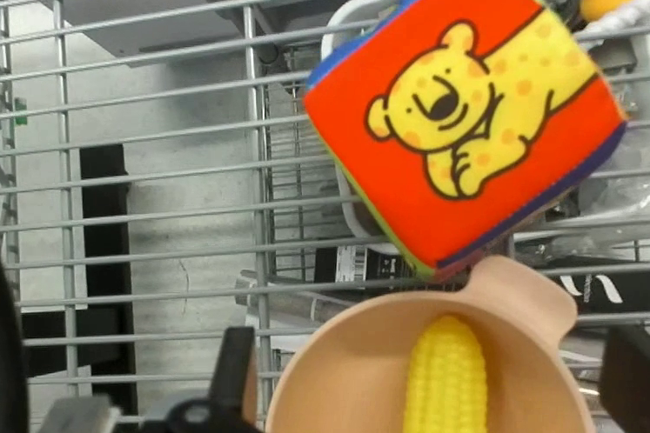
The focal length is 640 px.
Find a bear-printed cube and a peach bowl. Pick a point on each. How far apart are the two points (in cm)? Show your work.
Bear-printed cube: pixel (459, 117), depth ≈ 20.7 cm
Peach bowl: pixel (340, 383), depth ≈ 27.4 cm
Difference across the image ≈ 10.3 cm
Depth difference = 27.4 - 20.7 = 6.7 cm
Straight-line distance = sqrt(difference across the image^2 + depth difference^2) = sqrt(10.3^2 + 6.7^2) = 12.3 cm
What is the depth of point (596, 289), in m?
0.730
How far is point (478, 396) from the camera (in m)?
0.246
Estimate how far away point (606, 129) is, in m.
0.201
